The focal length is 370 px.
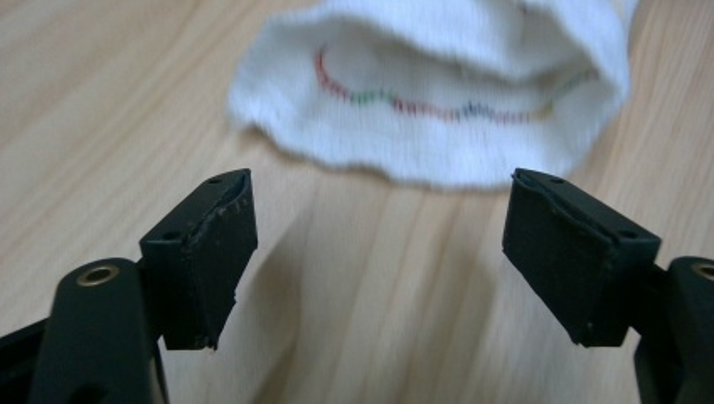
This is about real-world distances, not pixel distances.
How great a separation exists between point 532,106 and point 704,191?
0.207 feet

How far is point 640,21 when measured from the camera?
16.0 cm

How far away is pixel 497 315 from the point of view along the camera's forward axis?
0.343ft

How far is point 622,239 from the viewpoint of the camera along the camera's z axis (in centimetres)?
6.3

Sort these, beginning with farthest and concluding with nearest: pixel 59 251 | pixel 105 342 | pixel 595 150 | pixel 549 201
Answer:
pixel 595 150 → pixel 59 251 → pixel 549 201 → pixel 105 342

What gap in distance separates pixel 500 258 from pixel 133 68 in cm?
15.0

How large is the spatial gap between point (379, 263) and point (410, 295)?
0.01 meters

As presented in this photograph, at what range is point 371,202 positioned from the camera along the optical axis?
11.8cm

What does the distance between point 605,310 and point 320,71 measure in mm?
113

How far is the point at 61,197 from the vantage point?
11.6 centimetres

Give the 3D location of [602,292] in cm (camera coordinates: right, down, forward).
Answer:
(4.6, 1.7, 6.8)

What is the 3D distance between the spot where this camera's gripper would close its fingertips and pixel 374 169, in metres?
0.02

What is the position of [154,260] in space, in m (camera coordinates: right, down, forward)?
(-0.036, 0.010, 0.064)

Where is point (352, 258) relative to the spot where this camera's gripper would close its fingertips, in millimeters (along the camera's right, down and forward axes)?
(-6, 22, 3)

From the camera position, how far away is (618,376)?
0.324ft

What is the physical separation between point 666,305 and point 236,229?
83 mm

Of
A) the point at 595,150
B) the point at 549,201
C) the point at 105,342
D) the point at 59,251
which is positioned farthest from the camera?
the point at 595,150

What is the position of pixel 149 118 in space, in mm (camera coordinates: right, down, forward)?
(-74, -30, 130)

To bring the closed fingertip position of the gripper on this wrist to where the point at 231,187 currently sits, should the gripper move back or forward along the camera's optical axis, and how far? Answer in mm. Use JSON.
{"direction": "back", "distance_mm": 24}

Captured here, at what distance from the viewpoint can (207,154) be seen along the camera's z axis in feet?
0.41

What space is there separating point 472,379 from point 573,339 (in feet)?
0.11

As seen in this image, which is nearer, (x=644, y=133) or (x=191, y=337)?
(x=191, y=337)

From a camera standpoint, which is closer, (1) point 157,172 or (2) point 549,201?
(2) point 549,201

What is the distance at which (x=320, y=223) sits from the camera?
115 mm

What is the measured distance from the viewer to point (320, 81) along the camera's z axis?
136 millimetres

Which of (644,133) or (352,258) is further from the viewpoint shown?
(644,133)

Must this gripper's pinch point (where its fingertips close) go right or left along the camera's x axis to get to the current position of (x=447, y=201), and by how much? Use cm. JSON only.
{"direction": "right", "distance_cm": 2.5}
